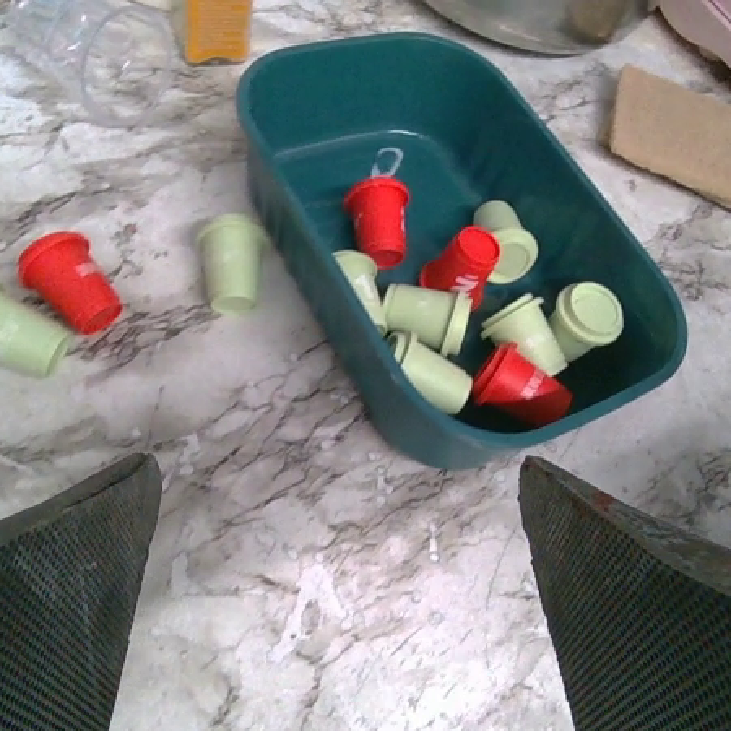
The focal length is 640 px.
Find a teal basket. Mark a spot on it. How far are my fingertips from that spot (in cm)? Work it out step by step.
Where the fingertips would meet: at (317, 469), depth: about 15.0 cm
Teal basket: at (335, 109), depth: about 37.9 cm
Forward = object depth - fingertip depth = 37.9 - 15.0 = 22.9 cm
Right of the fingertips: about 0.1 cm
Down from the fingertips: about -18.7 cm
Straight-line distance = sqrt(forward^2 + right^2 + down^2) = sqrt(22.9^2 + 0.1^2 + (-18.7)^2) = 29.6 cm
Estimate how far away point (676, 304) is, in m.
0.312
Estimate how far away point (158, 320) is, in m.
0.320
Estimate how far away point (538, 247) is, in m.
0.376
